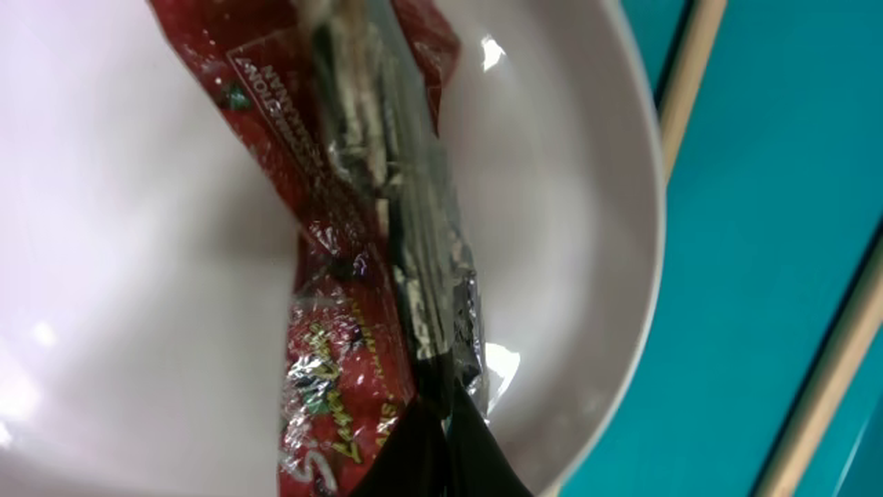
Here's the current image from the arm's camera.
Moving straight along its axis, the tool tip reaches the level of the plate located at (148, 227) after 2 cm.
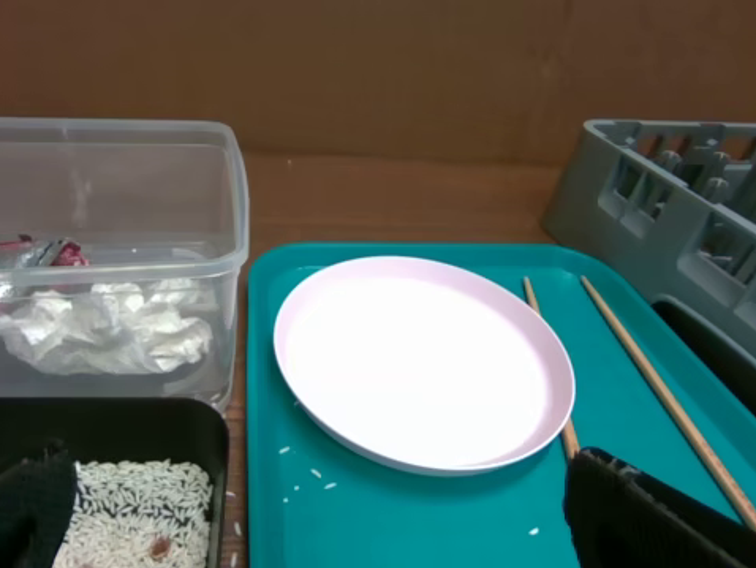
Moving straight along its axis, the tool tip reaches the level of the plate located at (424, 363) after 21 cm.
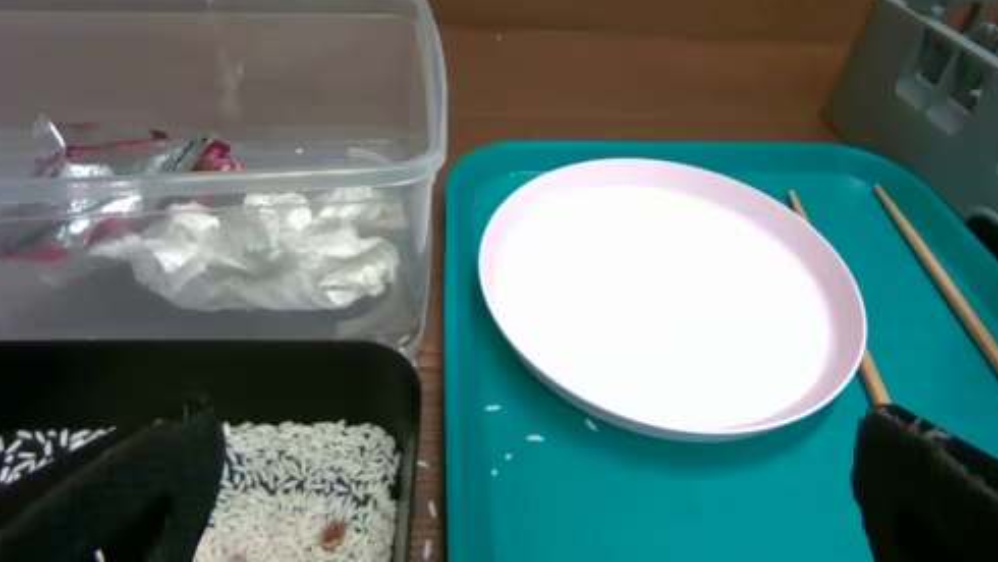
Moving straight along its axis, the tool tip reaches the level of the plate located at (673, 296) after 21 cm.
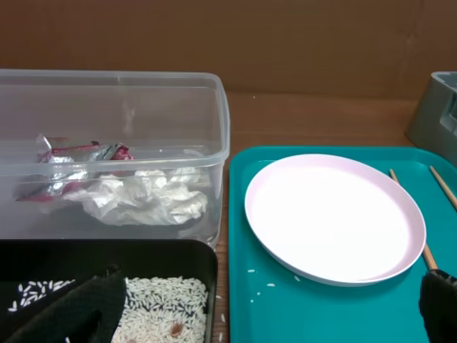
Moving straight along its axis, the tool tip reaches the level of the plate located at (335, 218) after 21 cm.
